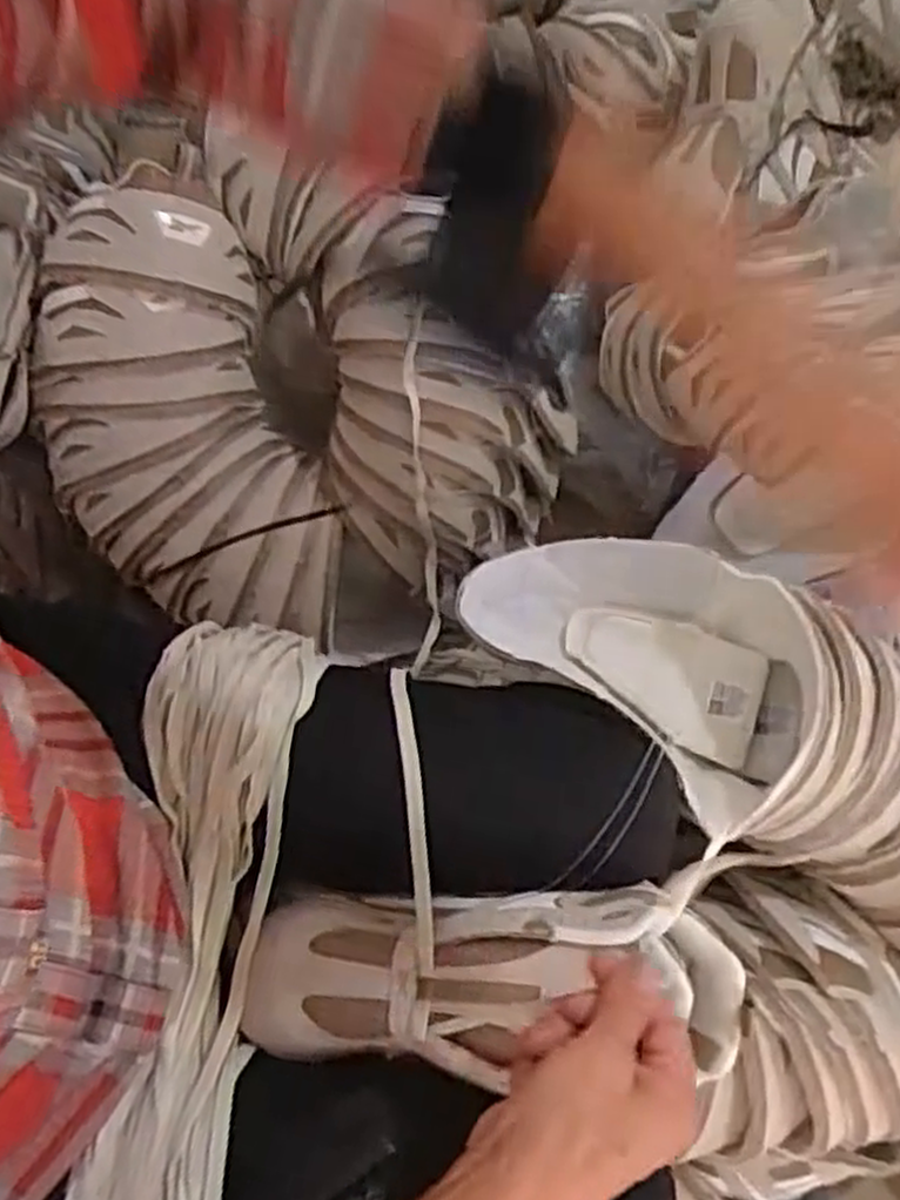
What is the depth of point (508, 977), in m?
0.44
